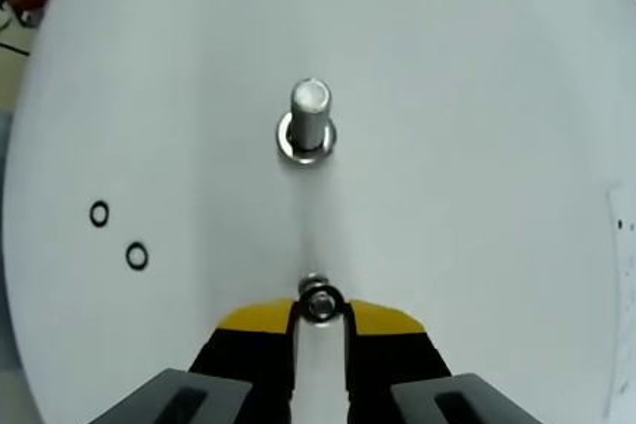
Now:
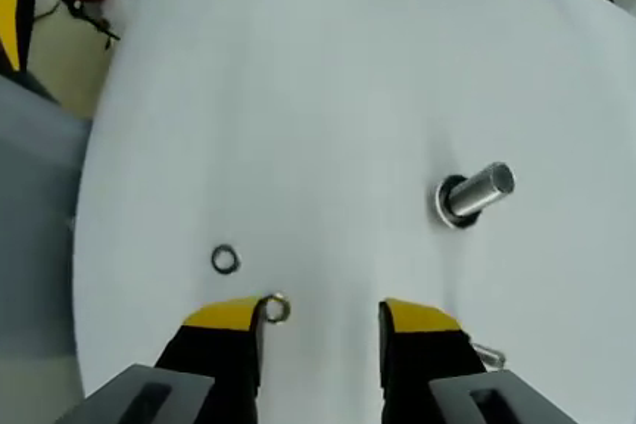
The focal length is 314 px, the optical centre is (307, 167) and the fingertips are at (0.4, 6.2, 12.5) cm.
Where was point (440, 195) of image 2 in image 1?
[288, 133]
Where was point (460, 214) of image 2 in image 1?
[306, 148]
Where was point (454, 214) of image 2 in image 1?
[301, 149]
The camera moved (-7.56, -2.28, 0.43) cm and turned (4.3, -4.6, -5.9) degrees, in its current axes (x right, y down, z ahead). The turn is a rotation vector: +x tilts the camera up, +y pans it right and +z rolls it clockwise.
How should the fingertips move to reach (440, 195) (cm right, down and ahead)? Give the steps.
In image 1: (288, 133)
Lens distortion: small
With the camera's turn undone = (288, 133) rotated by (-4.3, 4.6, 5.9) degrees = (316, 156)
Disparity in x = 316 − 440 = -124 px
Pixels from centre = 316 − 307 = 9 px
Depth = (focal length × move right − pixels from centre × move ahead) / disparity = (314 × (-7.56) − 9 × 0.43) / (-124) = (-2373.84 − 3.87) / (-124) = -2377.71 / (-124) = 19.2 cm
Right of the camera ≈ 8.7 cm
Down from the camera ≈ 1.8 cm
Offset = (right, down, depth) − fingertips = (8.7, 1.8, 19.2) − (0.4, 6.2, 12.5) = (8.3, -4.4, 6.7) cm
Between the fingers? no
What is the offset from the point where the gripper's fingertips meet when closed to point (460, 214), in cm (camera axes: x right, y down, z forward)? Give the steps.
In image 1: (306, 148)
Lens distortion: too large to triangulate
Depth by eye ≈ 17.1 cm
Right of the camera ≈ 9.1 cm
Down from the camera ≈ 2.8 cm
Offset = (right, down, depth) − fingertips = (9.1, 2.8, 17.1) − (0.4, 6.2, 12.5) = (8.7, -3.4, 4.6) cm
Between the fingers? no
